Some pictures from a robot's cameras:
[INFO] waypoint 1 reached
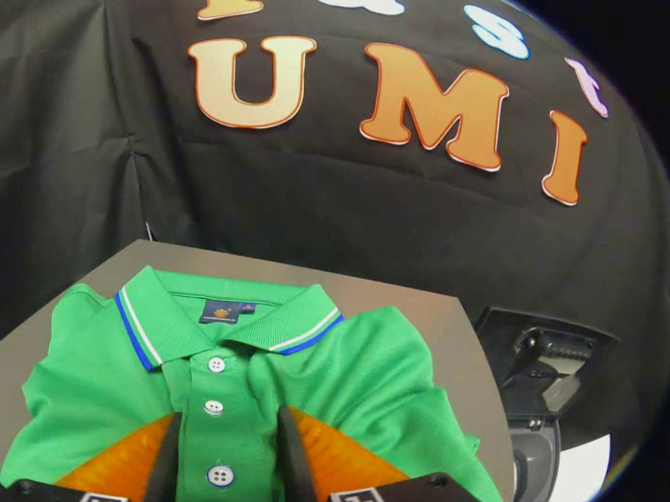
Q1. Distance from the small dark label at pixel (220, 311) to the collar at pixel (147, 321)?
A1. From the collar at pixel (147, 321) to the small dark label at pixel (220, 311) it is 6.0 cm.

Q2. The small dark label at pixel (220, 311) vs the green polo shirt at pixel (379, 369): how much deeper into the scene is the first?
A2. With the green polo shirt at pixel (379, 369) set to zero depth, the small dark label at pixel (220, 311) sits at 4.8 cm.

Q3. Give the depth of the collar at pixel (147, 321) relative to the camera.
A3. From the viewpoint of this photo, the collar at pixel (147, 321) is 16.7 cm away.

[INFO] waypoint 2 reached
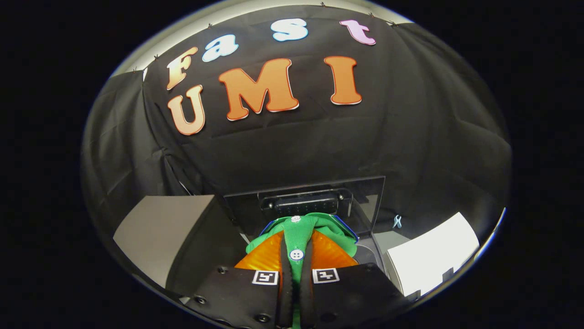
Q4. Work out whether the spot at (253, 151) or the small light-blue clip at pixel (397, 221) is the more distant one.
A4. Between the spot at (253, 151) and the small light-blue clip at pixel (397, 221), the object deeper in the scene is the small light-blue clip at pixel (397, 221).

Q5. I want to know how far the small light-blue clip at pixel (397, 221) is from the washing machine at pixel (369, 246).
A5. The actual distance between the small light-blue clip at pixel (397, 221) and the washing machine at pixel (369, 246) is close to 89.0 cm.

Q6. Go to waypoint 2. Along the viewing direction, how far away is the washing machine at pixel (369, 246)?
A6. The washing machine at pixel (369, 246) appears at a camera distance of 34.4 cm.

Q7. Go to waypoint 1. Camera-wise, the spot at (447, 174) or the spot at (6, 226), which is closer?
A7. In the depth comparison of the spot at (447, 174) and the spot at (6, 226), the closer one is the spot at (6, 226).

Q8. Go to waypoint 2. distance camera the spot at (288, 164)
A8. The camera sees the spot at (288, 164) at a depth of 83.2 cm.

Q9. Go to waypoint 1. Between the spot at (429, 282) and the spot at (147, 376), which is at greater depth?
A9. Of the spot at (429, 282) and the spot at (147, 376), the one farther from the camera is the spot at (429, 282).

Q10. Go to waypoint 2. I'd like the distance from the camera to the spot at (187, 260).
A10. From the lens, the spot at (187, 260) is about 17.8 cm away.

